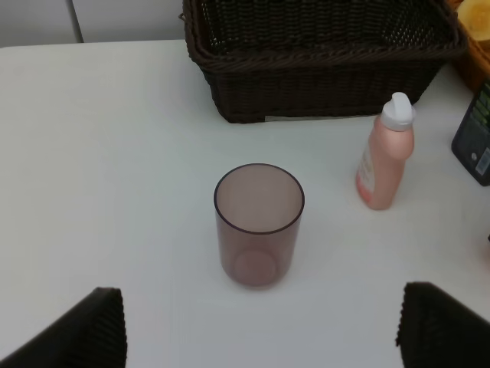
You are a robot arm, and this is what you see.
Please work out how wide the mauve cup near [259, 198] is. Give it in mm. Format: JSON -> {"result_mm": 64}
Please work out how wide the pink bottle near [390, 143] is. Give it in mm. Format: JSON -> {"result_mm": 40}
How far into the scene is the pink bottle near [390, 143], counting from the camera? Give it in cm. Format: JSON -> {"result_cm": 41.3}
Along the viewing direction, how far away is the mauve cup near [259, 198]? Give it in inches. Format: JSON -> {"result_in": 15.7}
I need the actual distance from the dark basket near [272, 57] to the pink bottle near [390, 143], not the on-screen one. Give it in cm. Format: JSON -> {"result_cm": 14.6}
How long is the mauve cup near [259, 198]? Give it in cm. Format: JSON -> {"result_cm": 10.6}
